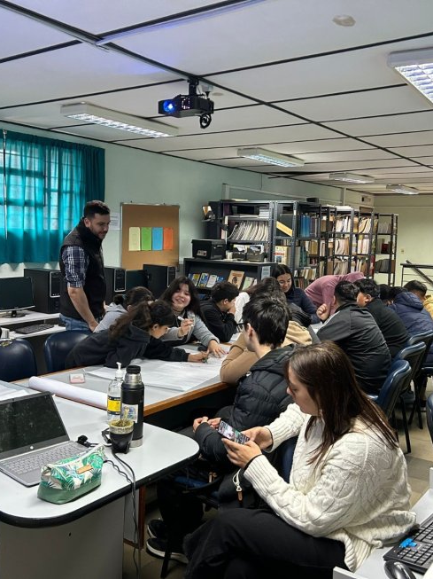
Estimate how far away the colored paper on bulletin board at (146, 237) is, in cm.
709.4
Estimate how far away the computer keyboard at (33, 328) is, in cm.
494.9
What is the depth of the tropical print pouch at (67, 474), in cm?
172.0
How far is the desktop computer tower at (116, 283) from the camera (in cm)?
600.8
